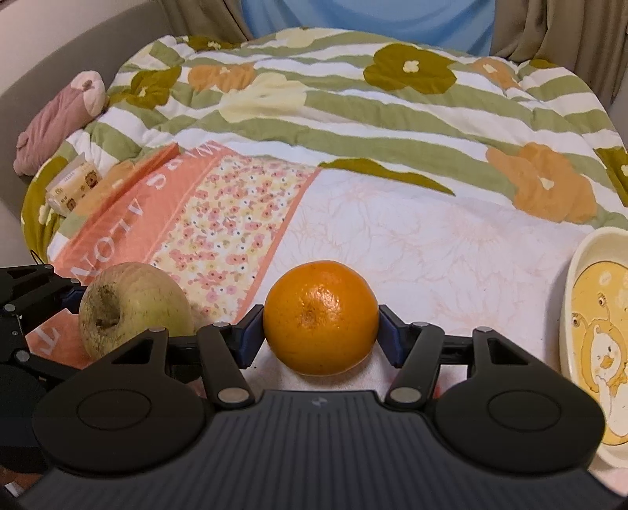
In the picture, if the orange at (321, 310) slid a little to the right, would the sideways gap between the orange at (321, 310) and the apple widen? yes
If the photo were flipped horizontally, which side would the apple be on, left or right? right
